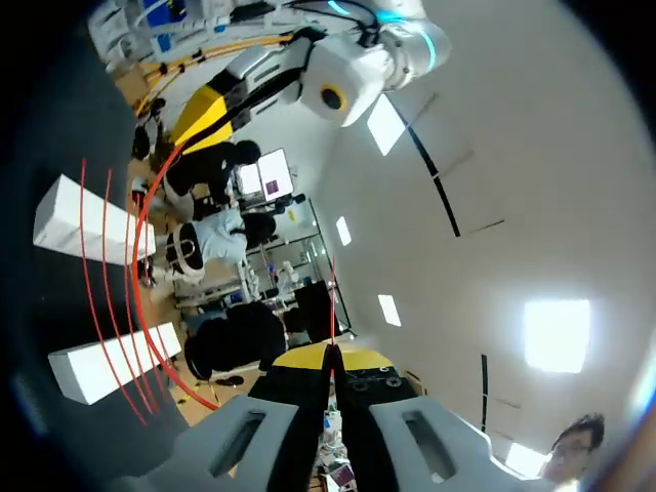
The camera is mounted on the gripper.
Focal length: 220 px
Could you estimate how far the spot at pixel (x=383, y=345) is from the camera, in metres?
The camera is 4.336 metres from the spot at pixel (x=383, y=345).
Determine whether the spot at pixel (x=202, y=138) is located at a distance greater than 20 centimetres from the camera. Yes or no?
no
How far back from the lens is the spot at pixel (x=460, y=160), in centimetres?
Looks like 143.5 centimetres.
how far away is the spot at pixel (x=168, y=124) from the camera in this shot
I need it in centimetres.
About 173.7 centimetres from the camera.
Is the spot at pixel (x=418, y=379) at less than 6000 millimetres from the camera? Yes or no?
yes
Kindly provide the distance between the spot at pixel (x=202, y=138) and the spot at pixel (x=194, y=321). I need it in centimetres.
I'd say 199.4 centimetres.
